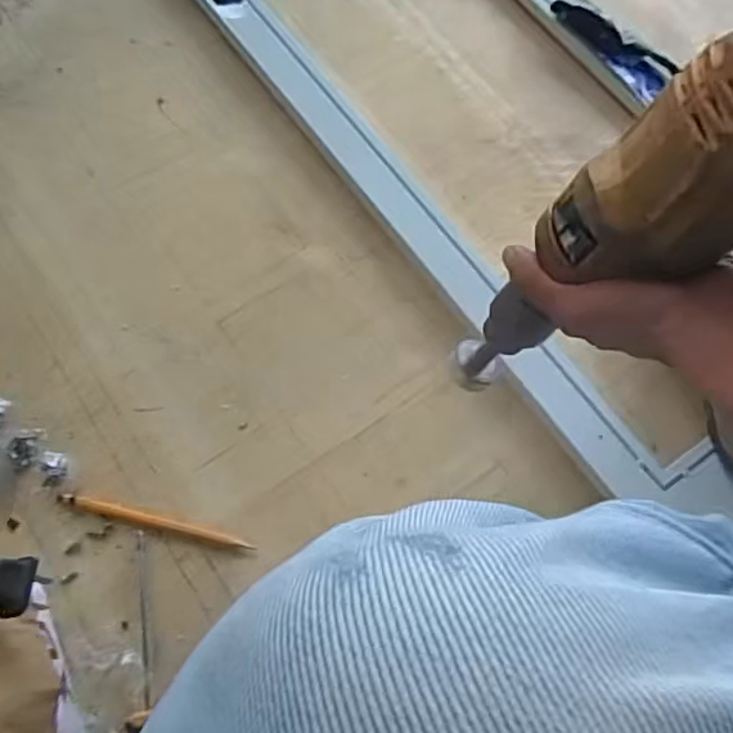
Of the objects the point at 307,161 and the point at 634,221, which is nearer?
the point at 634,221

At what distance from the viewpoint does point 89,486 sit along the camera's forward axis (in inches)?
21.84

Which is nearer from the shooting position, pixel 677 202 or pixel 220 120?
pixel 677 202

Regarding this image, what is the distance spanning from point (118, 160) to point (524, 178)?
374 mm

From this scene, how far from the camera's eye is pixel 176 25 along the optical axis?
73.8 centimetres

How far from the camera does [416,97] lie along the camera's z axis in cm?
71.7

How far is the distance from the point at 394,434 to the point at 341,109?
32.1 centimetres

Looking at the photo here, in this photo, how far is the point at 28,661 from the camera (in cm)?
36.0

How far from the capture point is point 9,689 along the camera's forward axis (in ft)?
1.10

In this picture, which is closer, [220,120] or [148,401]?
[148,401]

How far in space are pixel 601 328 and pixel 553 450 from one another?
22.8cm

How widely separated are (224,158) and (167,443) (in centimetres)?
27.6

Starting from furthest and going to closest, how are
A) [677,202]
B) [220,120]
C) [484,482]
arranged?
[220,120] → [484,482] → [677,202]

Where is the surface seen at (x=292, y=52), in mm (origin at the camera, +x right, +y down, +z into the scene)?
(-73, -309, 728)

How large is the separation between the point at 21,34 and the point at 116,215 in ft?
0.76

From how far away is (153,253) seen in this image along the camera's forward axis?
64.3cm

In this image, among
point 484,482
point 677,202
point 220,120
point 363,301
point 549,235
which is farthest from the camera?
point 220,120

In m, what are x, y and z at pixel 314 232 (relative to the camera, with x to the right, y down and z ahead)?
(-0.046, -0.120, 0.656)

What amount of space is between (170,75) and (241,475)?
0.40 metres

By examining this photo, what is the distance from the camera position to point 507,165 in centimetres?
69.2

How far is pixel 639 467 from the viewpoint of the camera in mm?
571

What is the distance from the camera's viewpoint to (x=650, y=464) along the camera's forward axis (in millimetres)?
572

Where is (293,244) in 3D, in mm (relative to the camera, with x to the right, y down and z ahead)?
(-64, -107, 650)
